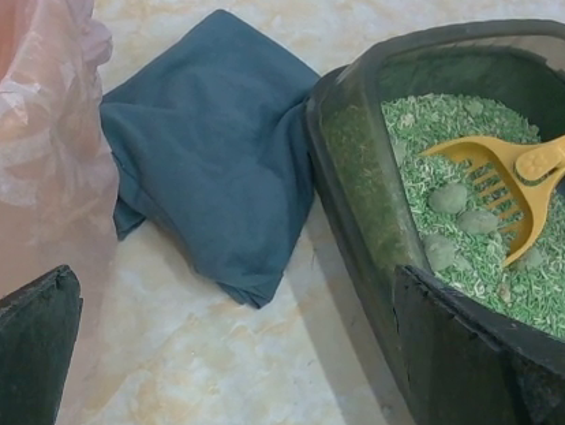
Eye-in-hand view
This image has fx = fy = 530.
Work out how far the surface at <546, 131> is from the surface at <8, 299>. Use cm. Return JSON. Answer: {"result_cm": 49.7}
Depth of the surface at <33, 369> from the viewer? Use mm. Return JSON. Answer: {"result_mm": 112}
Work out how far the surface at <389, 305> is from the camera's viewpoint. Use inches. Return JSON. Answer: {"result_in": 13.6}
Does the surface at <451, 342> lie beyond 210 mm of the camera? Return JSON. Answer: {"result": false}
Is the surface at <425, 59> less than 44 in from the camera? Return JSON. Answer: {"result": true}
